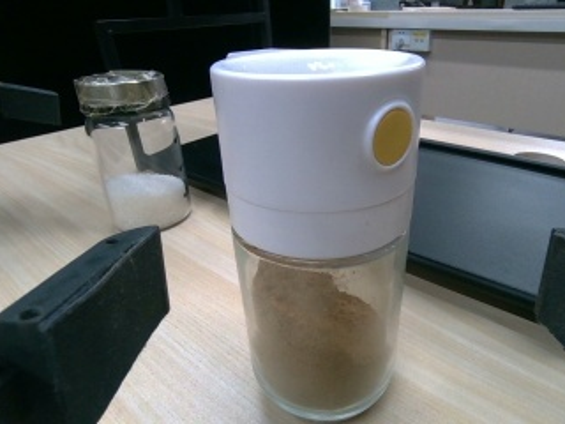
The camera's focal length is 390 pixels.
Query: what is distance of pixel (267,313) to the camera
Reply in plain English.
Result: Relative to the camera, pixel (267,313) sits at a depth of 0.140 m.
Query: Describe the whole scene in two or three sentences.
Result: A glass jar with a tall white top and a yellow circle on its side holds brown powder on a light wood-grain table. Behind it to the left is a smaller glass jar with a metal lid, partly filled with white granules. Black gripper fingers show at the left and right edges, and a dark flat object lies on the table behind the jars.
Query: Give me the range from the camera to the shaker near (320,219). Reply in plain English.
Result: From the lens, the shaker near (320,219) is about 0.113 m away.
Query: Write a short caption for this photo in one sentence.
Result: Two glass containers of powder and granules stand on a wooden table near a gripper.
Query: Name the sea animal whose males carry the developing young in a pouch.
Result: The seahorse
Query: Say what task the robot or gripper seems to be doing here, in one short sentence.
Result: The gripper seems to be positioned to grasp a jar on the table.
Query: How far do you reckon the shaker near (320,219) is from pixel (267,313)? Reply in plain English.
Result: The distance of the shaker near (320,219) from pixel (267,313) is about 0.047 m.
Query: Ranking pixel (60,193) and pixel (301,396) by distance from the camera, which comes out farther? Reply in plain English.
Result: Given pixel (60,193) and pixel (301,396), the farther one from the lens is pixel (60,193).
